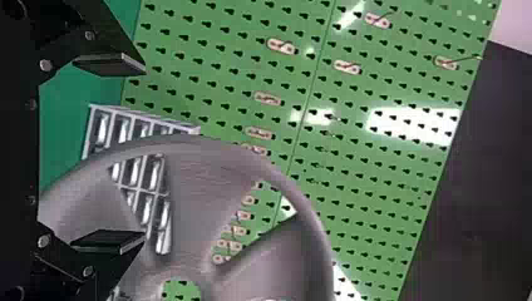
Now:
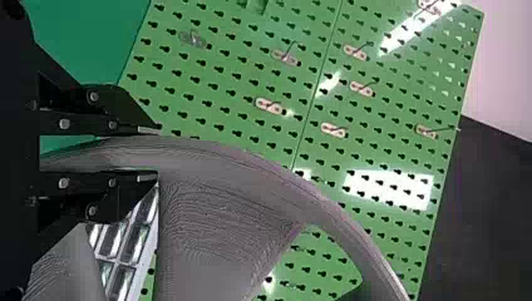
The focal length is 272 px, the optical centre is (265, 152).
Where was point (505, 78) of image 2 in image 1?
out of view
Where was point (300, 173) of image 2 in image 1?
[314, 112]
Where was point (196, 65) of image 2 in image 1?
[206, 9]
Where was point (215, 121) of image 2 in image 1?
[229, 65]
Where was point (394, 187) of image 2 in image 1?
[408, 122]
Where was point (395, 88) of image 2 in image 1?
[415, 16]
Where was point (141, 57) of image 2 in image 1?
[151, 4]
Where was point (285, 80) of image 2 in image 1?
[296, 18]
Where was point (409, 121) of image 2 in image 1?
[428, 52]
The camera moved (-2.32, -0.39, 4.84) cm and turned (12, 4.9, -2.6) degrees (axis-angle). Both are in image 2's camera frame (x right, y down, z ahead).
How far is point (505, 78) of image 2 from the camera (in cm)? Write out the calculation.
Match in image 1: out of view, so can't triangulate
Depth: about 95.0 cm
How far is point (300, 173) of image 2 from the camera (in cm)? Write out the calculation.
Match in image 1: (314, 112)
Lens distortion: small
Corrected for the turn = (314, 112) rotated by (-12, -4.9, 2.6) degrees = (290, 171)
Parallax in x = 290 - 300 = -10 px
Pixels from centre = 290 - 265 = 25 px
Depth = (focal length * move right - pixels from centre * move ahead) / parallax = (272 * (-2.32) - 25 * 4.84) / (-10) = (-631.04 - 121) / (-10) = -752.04 / (-10) = 75.2 cm
